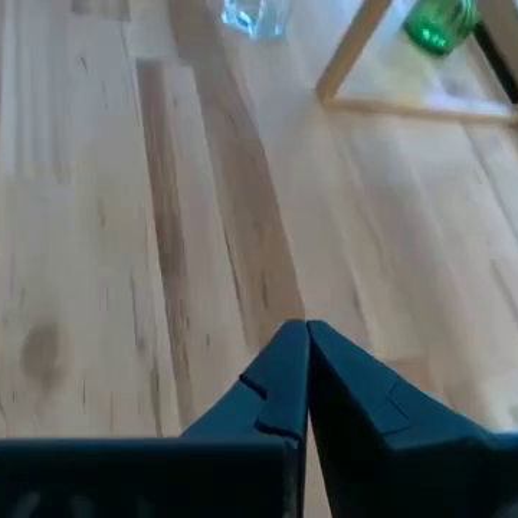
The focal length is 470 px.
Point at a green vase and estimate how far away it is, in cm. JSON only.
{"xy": [439, 23], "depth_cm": 49.0}
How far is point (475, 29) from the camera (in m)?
0.555
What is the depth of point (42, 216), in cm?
26.8
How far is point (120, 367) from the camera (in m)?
0.244
